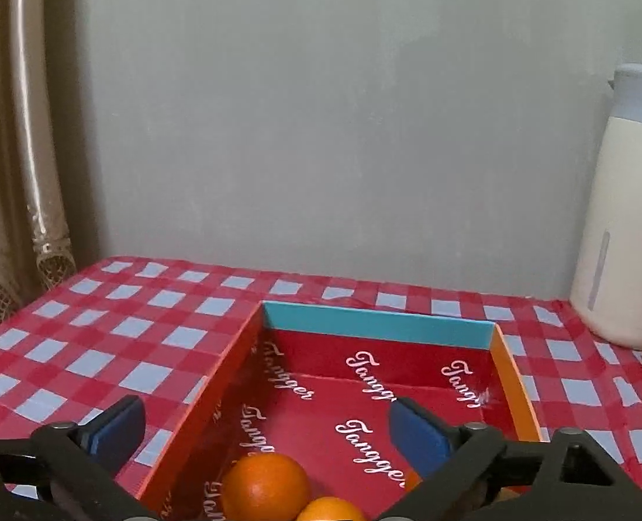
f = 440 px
(1) distance from camera to the big orange seen at (266, 487), in cm? Format: JSON
Solution: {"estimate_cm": 17.5}
(2) What's the camera's distance to the smaller orange seen at (330, 511), in cm? Format: JSON
Solution: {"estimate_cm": 17.0}
(3) depth of point (79, 340) relative to the red box seen at (378, 323), how much more
Give it in cm. Format: JSON
Solution: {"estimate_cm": 5.2}
(4) Tell me the distance from the camera to point (56, 304). Give it in cm. Format: JSON
Solution: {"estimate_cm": 40.9}
(5) Between the smaller orange seen at (330, 511) and the red box seen at (378, 323), what's the distance, in cm? Format: JSON
Solution: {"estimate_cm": 14.7}
